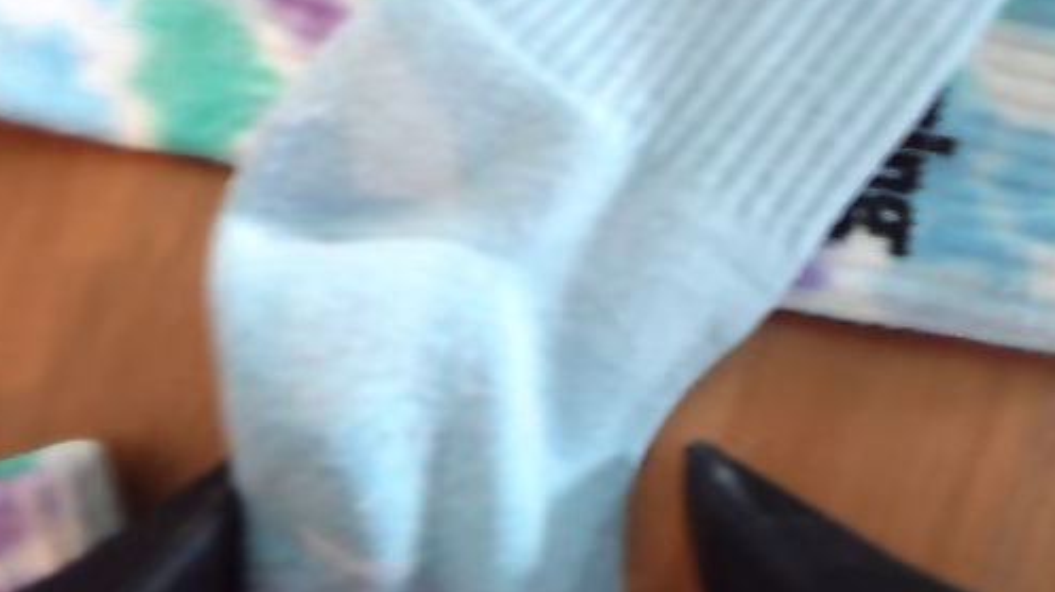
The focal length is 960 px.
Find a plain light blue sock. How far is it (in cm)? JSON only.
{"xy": [470, 382], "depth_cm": 11.1}
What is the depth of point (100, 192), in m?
0.15
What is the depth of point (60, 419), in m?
0.14
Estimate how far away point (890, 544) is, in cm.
13.3
